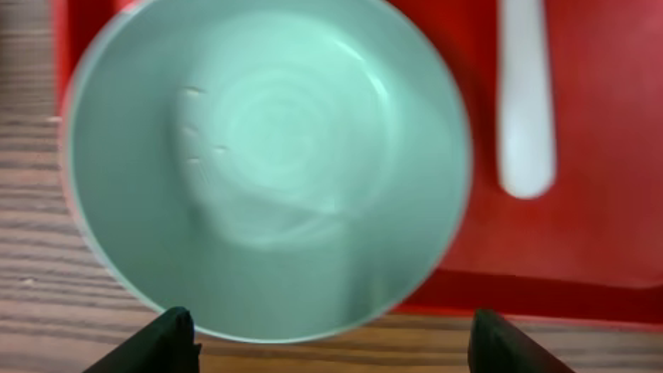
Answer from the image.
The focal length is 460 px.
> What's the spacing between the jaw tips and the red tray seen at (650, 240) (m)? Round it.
approx. 0.19m
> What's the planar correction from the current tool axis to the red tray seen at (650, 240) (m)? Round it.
right: 0.15m, then down: 0.05m
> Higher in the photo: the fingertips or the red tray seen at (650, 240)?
the red tray seen at (650, 240)
